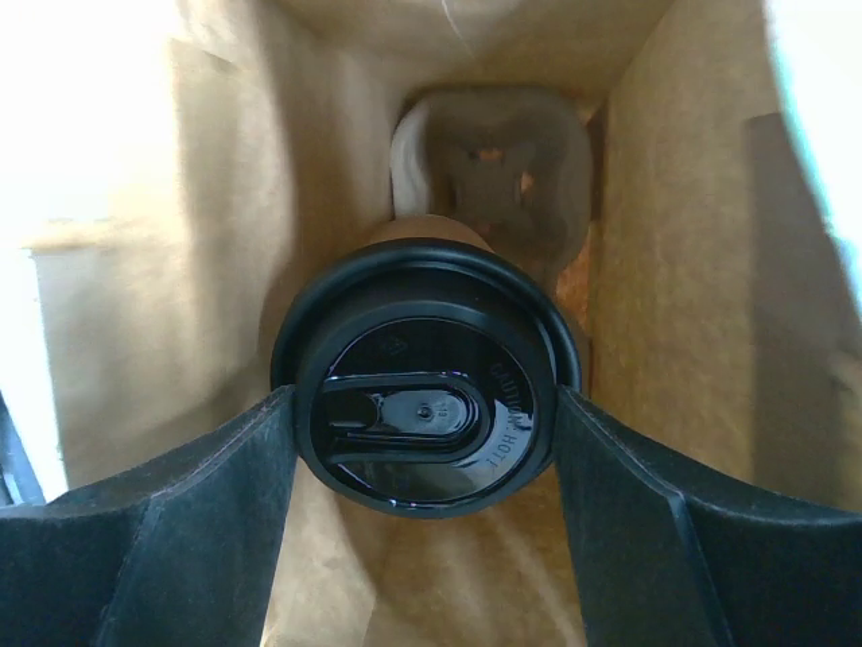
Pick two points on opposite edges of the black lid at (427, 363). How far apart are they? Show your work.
Physical size ≈ 7.1 cm
Endpoints: (369, 506), (475, 248)
Size in the image = √((475 - 369)² + (506 - 248)²) = 279 px
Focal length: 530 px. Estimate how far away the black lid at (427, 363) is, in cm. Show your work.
Depth = focal length · physical size / size in the image = 530 · 7.1 / 279 = 13.5 cm
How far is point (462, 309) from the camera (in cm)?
12.5
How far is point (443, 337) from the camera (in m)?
0.127
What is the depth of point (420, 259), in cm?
13.6
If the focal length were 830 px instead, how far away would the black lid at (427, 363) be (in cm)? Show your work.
Depth = focal length · physical size / size in the image = 830 · 7.1 / 279 = 21.1 cm
